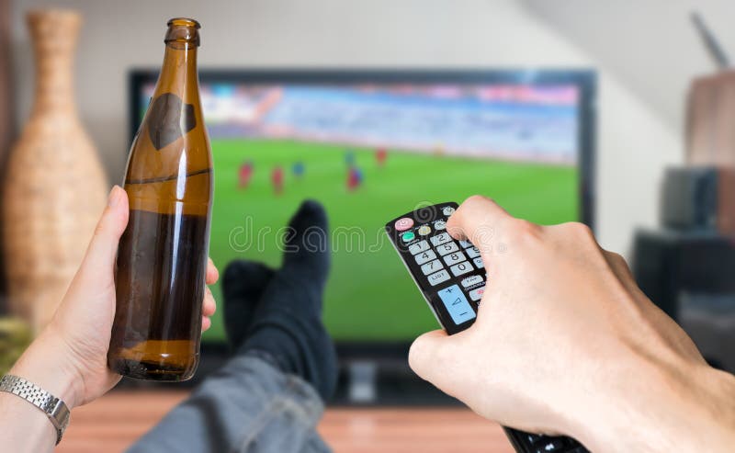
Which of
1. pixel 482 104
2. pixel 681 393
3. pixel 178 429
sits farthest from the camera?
pixel 482 104

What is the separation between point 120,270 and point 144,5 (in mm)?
1328

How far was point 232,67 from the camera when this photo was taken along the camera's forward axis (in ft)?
5.41

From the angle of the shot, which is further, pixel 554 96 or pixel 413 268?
pixel 554 96

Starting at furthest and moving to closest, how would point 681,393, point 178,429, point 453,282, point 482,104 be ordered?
point 482,104, point 178,429, point 453,282, point 681,393

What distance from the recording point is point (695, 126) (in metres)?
1.72

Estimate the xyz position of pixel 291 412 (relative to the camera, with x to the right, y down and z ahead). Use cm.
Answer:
(-9, 23, 93)

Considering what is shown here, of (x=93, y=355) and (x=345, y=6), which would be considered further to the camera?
(x=345, y=6)

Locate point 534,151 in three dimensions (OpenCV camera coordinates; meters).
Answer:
(0.34, -0.15, 1.54)

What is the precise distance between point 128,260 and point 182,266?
0.04 meters

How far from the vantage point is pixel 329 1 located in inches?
66.9

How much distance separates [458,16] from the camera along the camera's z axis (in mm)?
1698

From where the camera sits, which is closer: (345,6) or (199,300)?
(199,300)

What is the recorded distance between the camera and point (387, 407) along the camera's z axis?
1525 millimetres

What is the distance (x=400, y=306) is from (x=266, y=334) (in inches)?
19.8

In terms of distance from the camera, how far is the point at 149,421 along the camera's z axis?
142cm

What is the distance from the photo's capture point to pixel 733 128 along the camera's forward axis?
163 centimetres

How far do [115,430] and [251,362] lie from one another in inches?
21.4

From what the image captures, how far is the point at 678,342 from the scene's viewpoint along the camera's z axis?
14.4 inches

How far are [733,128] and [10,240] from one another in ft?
5.14

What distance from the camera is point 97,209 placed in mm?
1607

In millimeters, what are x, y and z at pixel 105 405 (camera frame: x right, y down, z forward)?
(-514, 351, 1474)

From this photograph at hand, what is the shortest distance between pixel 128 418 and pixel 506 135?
0.93m
